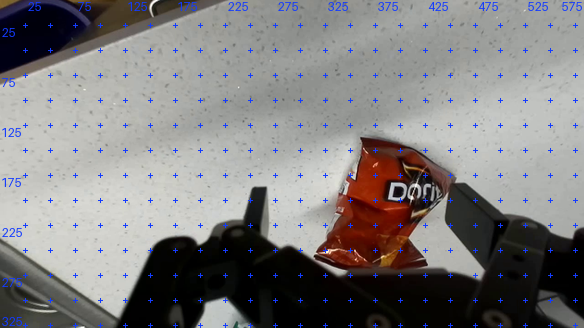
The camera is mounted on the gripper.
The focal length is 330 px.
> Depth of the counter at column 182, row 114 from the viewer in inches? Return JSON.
{"value_in": 10.7}
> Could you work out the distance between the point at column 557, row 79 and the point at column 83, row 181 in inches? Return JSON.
{"value_in": 17.4}
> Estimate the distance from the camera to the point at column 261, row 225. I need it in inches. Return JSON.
{"value_in": 5.0}
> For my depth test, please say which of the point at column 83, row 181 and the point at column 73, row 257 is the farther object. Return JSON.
{"value": "point at column 73, row 257"}
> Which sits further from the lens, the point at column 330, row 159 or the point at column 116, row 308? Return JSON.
{"value": "point at column 116, row 308"}
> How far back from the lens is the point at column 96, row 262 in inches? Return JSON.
{"value_in": 14.5}
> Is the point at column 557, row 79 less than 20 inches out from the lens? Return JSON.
{"value": true}
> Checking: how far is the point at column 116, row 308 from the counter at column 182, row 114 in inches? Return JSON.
{"value_in": 12.1}
